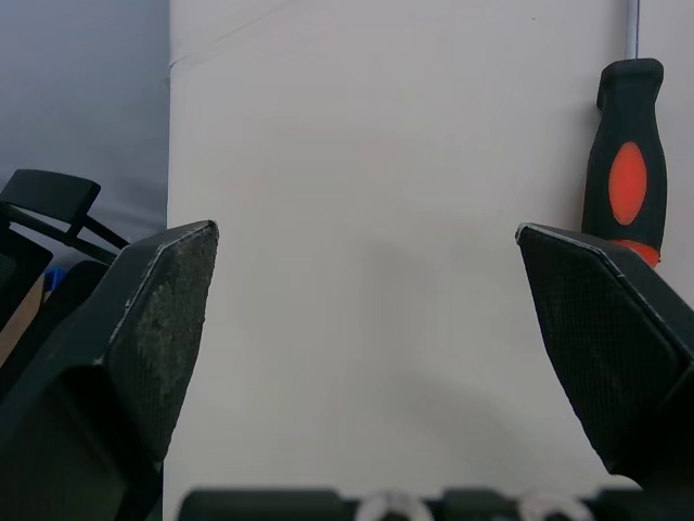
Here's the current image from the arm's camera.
Depth of the spot at pixel x=609, y=90 from the viewer? Use m. Just the number.
=> 0.167
what depth is the spot at pixel x=188, y=309 at
Use m. Just the number.
=> 0.078
Pick the nearer of the spot at pixel x=622, y=143 and the spot at pixel x=602, y=454.
=> spot at pixel x=602, y=454
